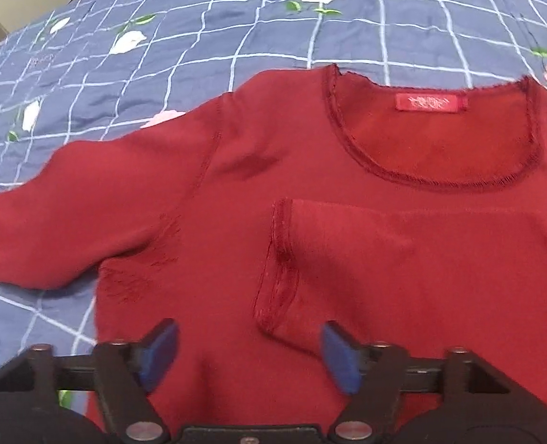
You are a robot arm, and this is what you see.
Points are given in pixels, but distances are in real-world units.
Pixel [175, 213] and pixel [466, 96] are 237 mm apart.
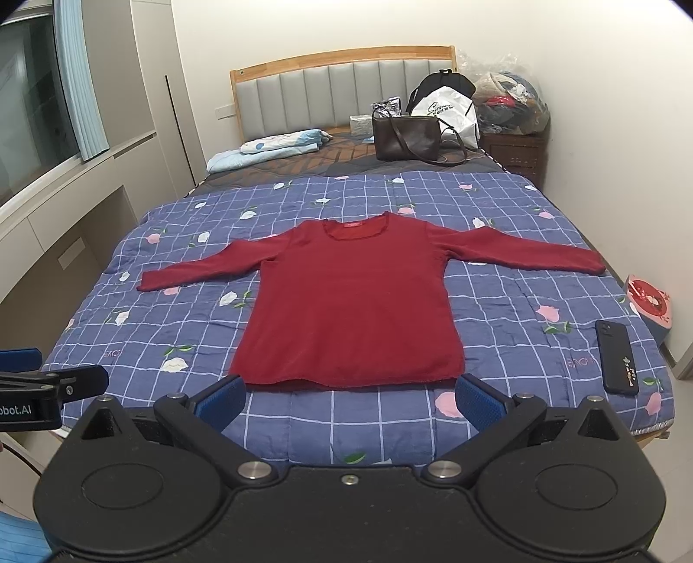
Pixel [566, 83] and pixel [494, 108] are 536 mm apart.
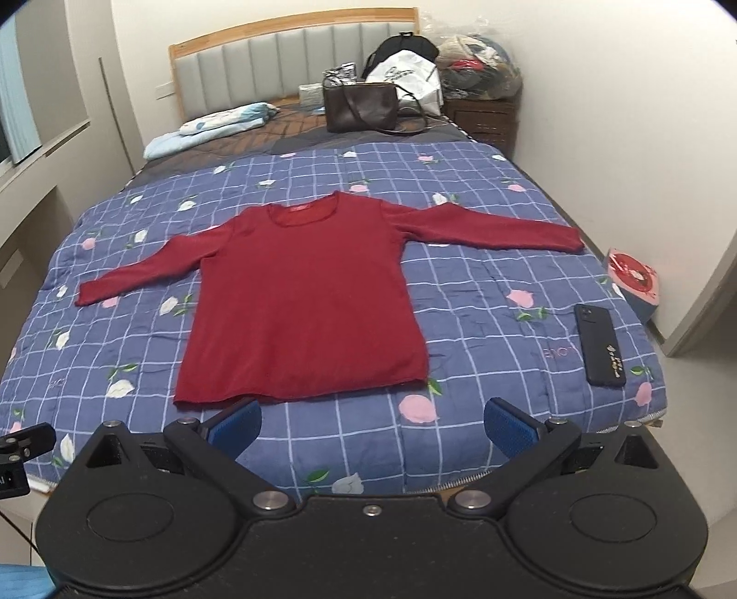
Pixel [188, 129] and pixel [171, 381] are 1487 mm apart.
